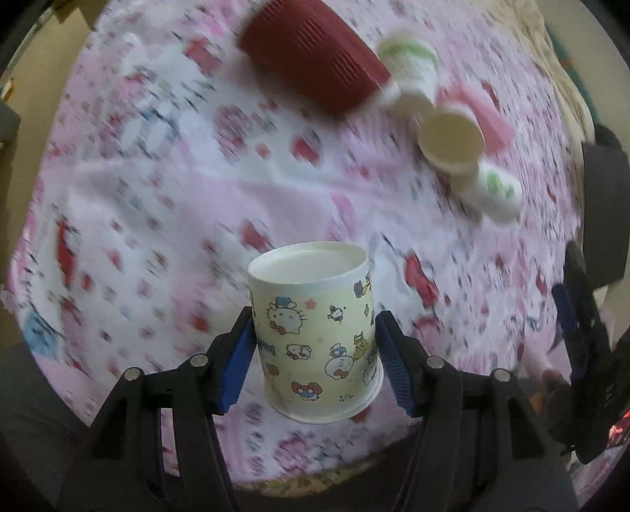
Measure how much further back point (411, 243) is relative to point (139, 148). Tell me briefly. About 9.4 cm further away.
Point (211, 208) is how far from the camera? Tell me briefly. Maybe 16.6 cm.
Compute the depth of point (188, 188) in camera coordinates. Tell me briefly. About 15.8 cm.
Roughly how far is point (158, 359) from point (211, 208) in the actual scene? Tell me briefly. I'd say 12.1 cm.
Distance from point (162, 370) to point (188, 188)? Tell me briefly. Looks like 13.8 cm.
